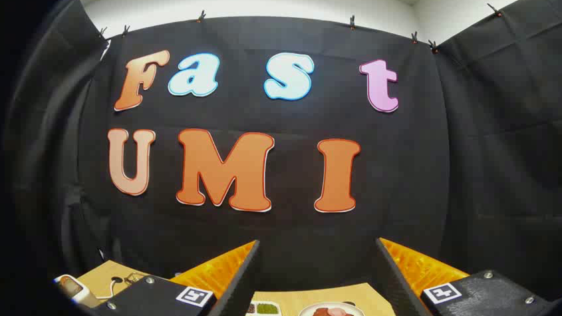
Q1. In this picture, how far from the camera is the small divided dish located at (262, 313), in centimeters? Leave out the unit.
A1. 51.5

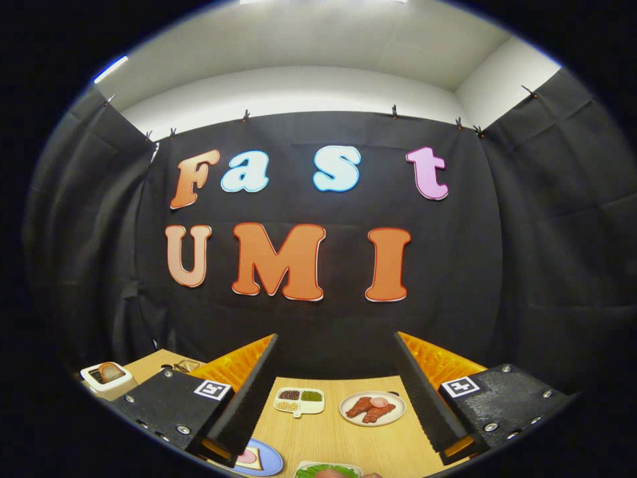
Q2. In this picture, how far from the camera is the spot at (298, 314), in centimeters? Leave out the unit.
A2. 76.1

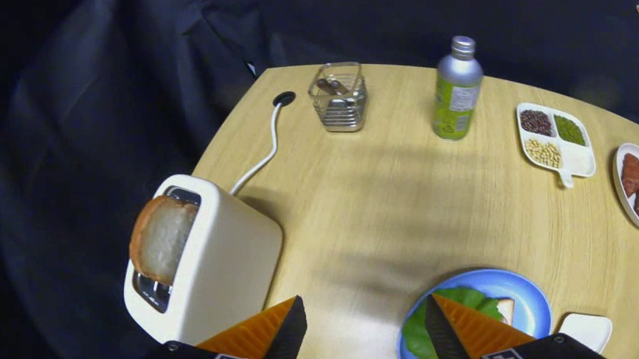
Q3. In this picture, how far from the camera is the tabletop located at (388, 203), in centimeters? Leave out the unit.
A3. 35.5

